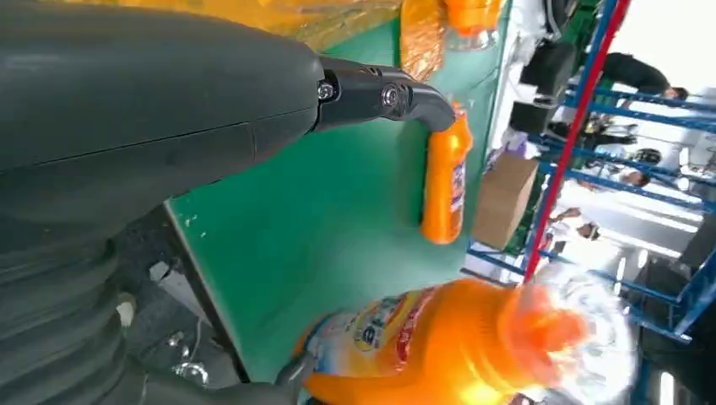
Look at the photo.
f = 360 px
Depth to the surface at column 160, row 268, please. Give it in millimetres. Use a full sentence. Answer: Relative to the camera, the surface at column 160, row 268 sits at a depth of 1115 millimetres.
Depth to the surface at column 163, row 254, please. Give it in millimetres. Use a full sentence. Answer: Relative to the camera, the surface at column 163, row 254 sits at a depth of 1130 millimetres.
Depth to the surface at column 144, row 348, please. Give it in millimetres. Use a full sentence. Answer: Relative to the camera, the surface at column 144, row 348 sits at a depth of 1178 millimetres.
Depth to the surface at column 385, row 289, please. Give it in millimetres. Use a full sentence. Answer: Relative to the camera, the surface at column 385, row 289 sits at a depth of 694 millimetres.
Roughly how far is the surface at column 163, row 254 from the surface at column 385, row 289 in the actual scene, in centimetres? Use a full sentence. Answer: Measured in 3D, the distance from the surface at column 163, row 254 to the surface at column 385, row 289 is 80.0 centimetres.
